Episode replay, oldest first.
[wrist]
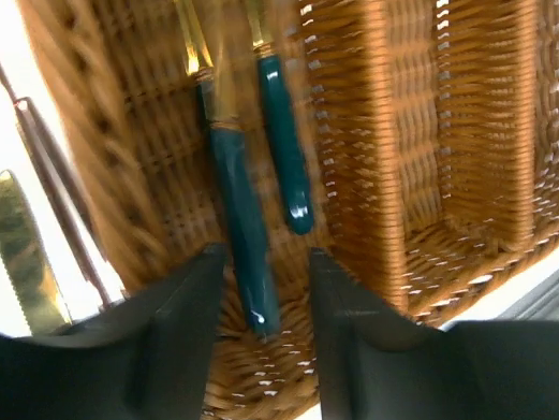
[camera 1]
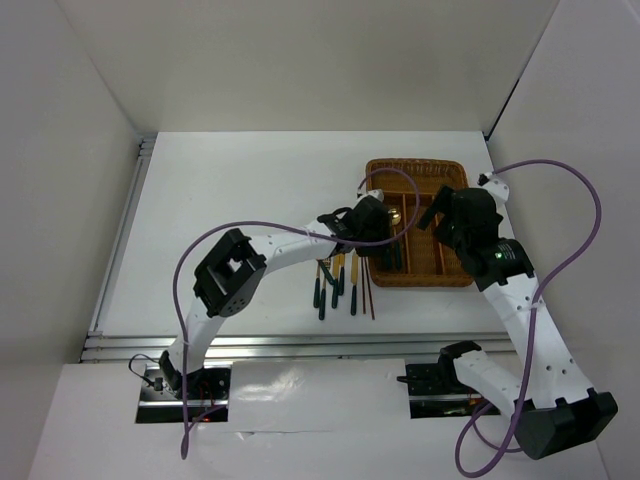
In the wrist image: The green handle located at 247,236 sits 0.183 meters from the camera.
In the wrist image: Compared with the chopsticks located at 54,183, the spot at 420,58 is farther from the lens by 0.064 meters.
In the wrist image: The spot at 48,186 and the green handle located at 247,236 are 0.080 meters apart.
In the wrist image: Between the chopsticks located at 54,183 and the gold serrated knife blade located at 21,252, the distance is 0.029 meters.
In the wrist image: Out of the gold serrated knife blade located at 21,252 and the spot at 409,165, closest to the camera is the gold serrated knife blade located at 21,252.
